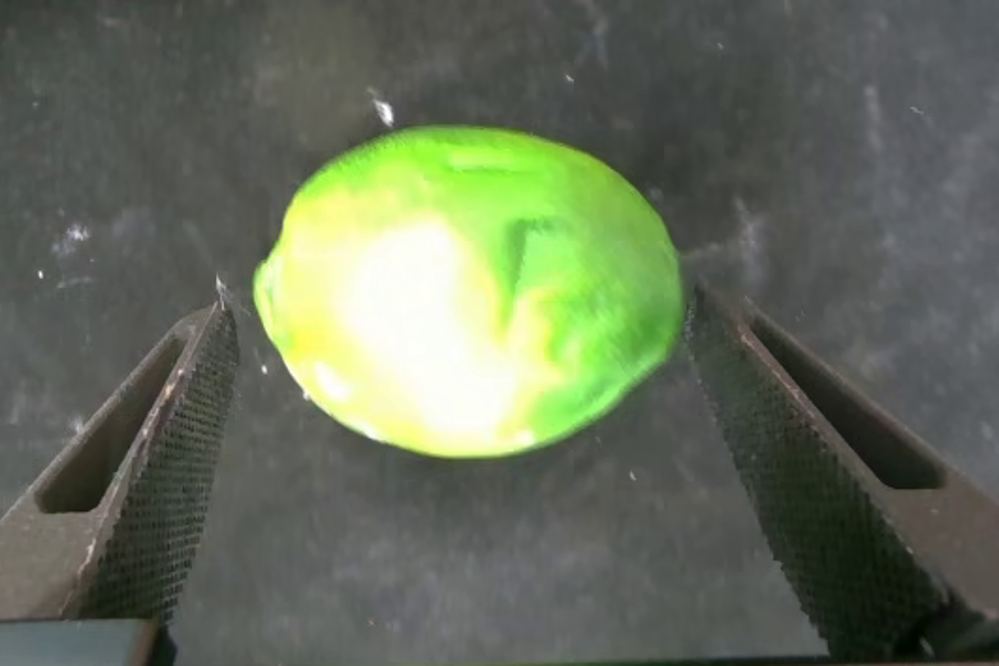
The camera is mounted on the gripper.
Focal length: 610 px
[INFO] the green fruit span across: 8 centimetres
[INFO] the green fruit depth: 9 centimetres
